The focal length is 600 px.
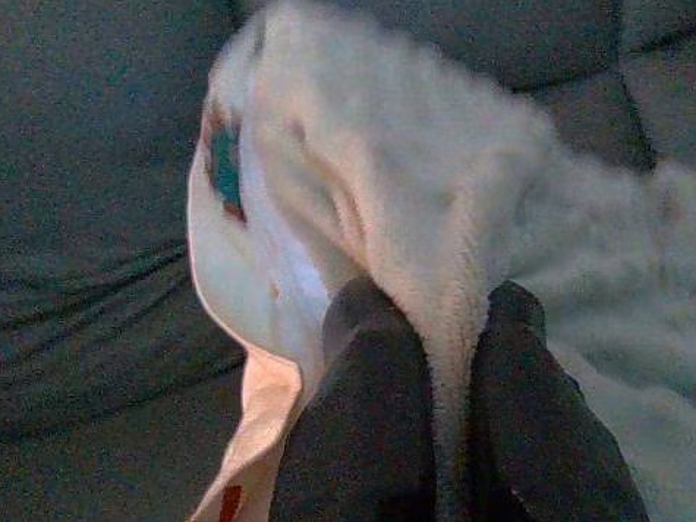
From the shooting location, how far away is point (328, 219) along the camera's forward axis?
4.66 inches

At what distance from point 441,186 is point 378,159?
1.3 cm

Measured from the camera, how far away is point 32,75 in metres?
0.63

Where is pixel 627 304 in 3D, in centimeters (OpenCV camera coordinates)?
(5.7, 0.9, 11.8)

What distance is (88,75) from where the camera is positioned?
0.65 m

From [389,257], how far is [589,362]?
44mm

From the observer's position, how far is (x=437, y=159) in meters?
0.12

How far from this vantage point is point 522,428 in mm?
62

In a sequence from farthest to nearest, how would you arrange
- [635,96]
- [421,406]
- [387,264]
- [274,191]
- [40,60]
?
[635,96] → [40,60] → [274,191] → [387,264] → [421,406]

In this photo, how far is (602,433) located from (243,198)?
0.318ft

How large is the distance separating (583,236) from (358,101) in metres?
0.06

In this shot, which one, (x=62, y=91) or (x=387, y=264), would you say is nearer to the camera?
(x=387, y=264)

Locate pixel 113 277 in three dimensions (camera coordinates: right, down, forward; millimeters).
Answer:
(-268, 20, 703)

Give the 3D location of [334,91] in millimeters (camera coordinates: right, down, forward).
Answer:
(-3, -38, 137)

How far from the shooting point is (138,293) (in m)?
0.72

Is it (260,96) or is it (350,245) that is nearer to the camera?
(350,245)

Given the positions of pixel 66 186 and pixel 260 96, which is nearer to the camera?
pixel 260 96

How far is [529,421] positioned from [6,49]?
70.6 centimetres

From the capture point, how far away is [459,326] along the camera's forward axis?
0.256ft

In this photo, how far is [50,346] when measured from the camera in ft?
2.31

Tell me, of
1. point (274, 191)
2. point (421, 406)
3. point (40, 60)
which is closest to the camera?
point (421, 406)

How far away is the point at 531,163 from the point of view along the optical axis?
0.13 meters

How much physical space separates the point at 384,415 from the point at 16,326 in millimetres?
735
